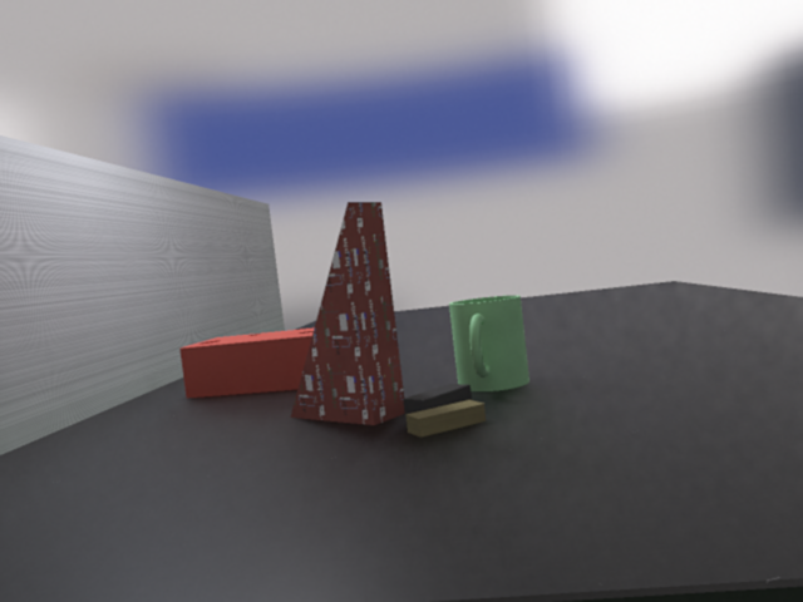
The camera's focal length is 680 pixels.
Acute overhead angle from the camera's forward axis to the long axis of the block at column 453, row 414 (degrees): 64
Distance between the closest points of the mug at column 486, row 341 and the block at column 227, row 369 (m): 0.171
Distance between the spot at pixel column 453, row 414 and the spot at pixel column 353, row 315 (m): 0.120
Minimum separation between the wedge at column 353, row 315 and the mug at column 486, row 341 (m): 0.069
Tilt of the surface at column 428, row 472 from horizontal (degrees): 0
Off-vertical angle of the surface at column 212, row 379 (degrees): 0
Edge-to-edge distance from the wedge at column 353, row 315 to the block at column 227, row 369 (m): 0.115
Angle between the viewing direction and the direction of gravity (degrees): 87
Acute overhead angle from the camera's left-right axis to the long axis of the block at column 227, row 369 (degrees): 12
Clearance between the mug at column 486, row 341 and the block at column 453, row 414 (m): 0.068
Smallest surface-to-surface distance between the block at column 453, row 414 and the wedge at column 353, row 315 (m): 0.047
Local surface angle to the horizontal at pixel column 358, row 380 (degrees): 90
